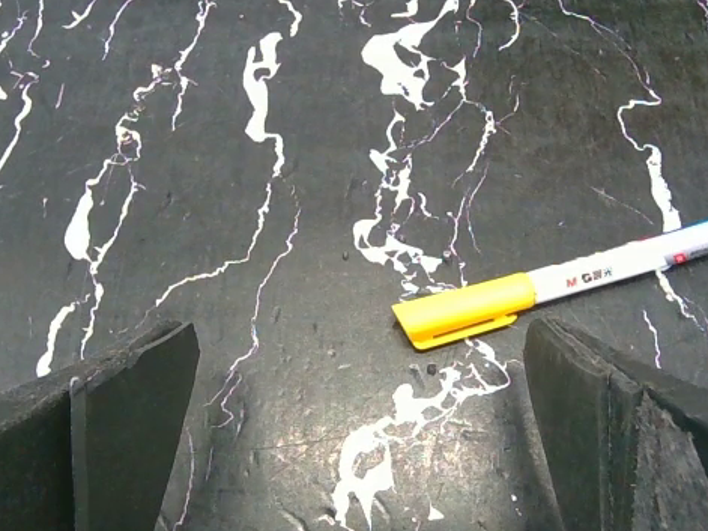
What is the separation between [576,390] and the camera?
0.102m

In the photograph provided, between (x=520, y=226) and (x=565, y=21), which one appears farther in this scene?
(x=565, y=21)

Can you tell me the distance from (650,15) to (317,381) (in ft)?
0.628

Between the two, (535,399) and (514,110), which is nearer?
(535,399)

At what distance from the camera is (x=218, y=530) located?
0.535 ft

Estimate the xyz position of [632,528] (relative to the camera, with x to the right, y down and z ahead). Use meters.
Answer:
(0.039, 0.037, 0.081)

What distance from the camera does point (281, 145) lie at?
0.213 metres

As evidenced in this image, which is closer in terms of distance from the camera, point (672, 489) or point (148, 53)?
point (672, 489)

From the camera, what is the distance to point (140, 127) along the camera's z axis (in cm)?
22.0

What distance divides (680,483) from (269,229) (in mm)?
152

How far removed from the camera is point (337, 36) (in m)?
0.232

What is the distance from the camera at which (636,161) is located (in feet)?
0.659

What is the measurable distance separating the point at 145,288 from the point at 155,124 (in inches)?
2.57

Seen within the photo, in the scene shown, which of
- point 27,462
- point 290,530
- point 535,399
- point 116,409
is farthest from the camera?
point 290,530

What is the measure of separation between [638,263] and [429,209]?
6.8cm

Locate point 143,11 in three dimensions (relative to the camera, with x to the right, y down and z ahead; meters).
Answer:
(-0.087, -0.105, 0.244)

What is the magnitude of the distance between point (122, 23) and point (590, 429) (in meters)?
0.234

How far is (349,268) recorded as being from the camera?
192mm

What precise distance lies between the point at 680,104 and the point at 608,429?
0.550 ft

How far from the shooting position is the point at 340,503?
0.164 m

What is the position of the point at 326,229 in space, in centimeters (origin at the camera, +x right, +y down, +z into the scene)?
(-0.9, -1.2, 19.8)

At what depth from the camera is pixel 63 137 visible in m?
0.220

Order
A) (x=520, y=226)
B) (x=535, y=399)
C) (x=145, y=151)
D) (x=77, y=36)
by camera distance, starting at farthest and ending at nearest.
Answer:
(x=77, y=36), (x=145, y=151), (x=520, y=226), (x=535, y=399)
